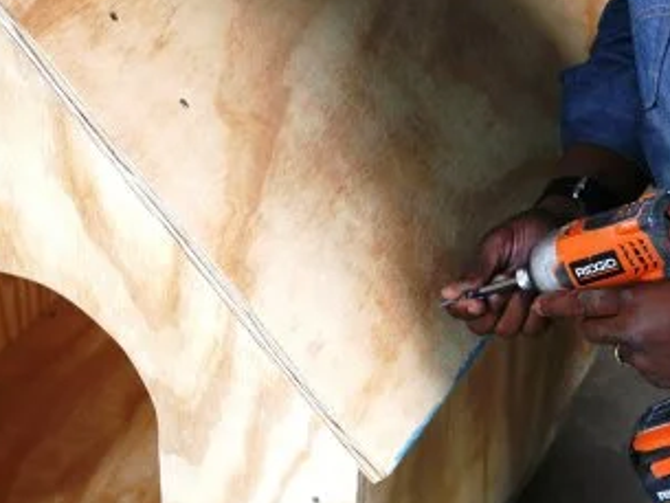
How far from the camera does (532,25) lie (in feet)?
8.00

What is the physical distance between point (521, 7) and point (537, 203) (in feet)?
1.37

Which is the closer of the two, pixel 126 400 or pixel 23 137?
pixel 23 137

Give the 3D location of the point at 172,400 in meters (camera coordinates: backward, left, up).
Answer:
(-1.96, 0.20, -0.18)

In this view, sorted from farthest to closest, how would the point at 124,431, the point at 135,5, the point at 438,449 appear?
the point at 124,431 → the point at 438,449 → the point at 135,5

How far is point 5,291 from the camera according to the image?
2853 millimetres

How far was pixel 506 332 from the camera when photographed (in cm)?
199

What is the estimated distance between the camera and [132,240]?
1.86 m

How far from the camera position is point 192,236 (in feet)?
5.89

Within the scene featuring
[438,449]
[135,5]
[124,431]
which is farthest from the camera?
[124,431]

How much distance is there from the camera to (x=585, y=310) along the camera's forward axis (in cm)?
191

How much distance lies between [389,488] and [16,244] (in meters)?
0.55

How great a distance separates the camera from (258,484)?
197 centimetres

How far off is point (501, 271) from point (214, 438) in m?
0.41

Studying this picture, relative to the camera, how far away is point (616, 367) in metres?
3.25

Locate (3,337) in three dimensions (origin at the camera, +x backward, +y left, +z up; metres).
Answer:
(-2.88, 0.59, -0.15)

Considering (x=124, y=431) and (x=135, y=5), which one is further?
(x=124, y=431)

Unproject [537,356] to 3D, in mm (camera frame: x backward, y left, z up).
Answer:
(-2581, -318, -166)

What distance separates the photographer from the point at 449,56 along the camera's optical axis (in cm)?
224

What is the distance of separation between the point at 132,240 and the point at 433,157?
46cm

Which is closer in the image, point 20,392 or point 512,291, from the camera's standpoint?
point 512,291

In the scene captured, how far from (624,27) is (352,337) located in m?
0.64

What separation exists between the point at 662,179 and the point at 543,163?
21 centimetres
